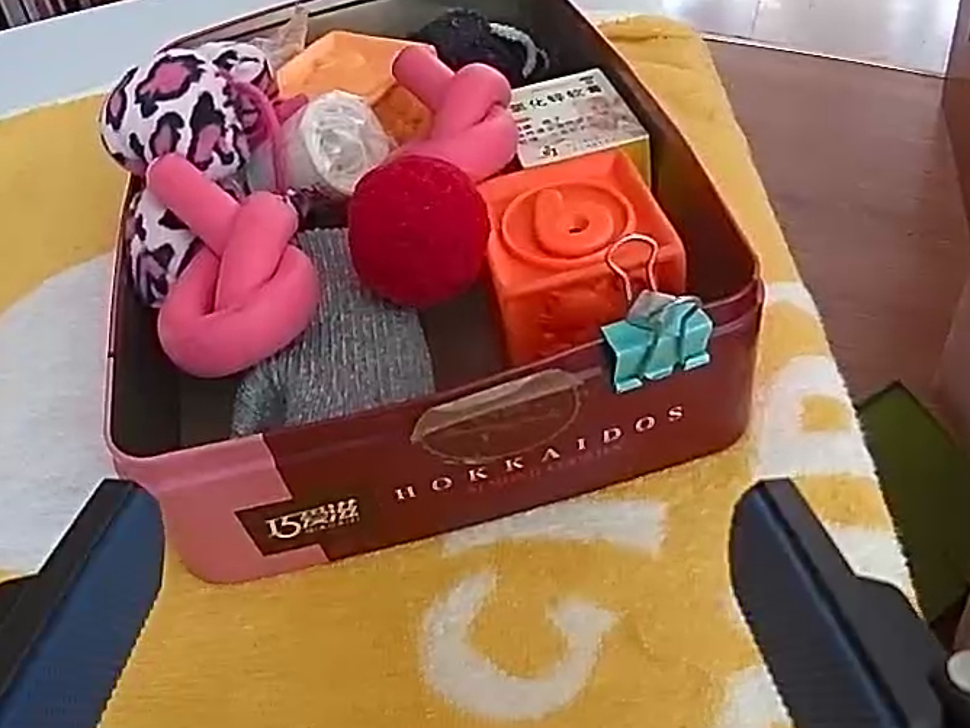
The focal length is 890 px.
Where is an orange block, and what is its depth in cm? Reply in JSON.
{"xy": [578, 223], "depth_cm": 25.2}
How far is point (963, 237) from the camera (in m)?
1.211
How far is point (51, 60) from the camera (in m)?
0.552
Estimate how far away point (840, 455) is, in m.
0.236
